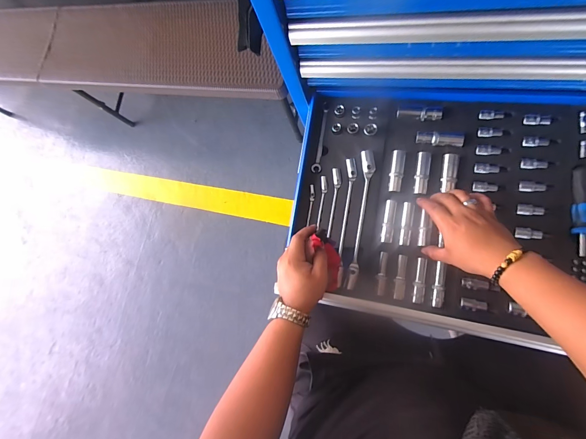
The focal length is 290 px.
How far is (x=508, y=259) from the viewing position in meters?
0.368

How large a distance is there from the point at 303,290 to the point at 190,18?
36.95 inches

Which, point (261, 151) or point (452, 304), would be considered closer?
point (452, 304)

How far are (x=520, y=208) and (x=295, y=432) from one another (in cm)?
51.6

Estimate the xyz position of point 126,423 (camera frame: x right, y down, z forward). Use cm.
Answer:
(-75.5, 92.6, 130.0)

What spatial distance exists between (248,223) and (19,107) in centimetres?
141.0

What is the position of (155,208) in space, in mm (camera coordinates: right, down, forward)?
(-638, -51, 1332)

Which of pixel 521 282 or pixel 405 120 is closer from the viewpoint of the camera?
pixel 521 282

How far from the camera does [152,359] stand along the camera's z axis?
126.0 cm

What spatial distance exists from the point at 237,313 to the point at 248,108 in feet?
2.795

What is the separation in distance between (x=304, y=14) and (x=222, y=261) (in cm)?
98.1

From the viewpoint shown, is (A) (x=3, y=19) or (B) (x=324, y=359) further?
(A) (x=3, y=19)

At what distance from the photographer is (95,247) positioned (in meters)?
1.422

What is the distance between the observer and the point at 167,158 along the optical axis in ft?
4.432

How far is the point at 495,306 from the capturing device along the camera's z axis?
46.5cm

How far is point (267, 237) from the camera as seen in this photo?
1165 millimetres

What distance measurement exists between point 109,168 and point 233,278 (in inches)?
33.03

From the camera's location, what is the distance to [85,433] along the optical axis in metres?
1.347

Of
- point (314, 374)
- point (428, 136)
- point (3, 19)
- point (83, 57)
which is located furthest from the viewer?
point (3, 19)

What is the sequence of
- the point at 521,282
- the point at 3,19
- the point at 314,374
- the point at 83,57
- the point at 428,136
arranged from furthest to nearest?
the point at 3,19 → the point at 83,57 → the point at 428,136 → the point at 314,374 → the point at 521,282

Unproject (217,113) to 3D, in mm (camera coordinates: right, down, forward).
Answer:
(-333, -469, 1265)

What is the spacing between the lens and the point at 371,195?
53.5 centimetres

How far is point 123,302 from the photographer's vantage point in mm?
1355
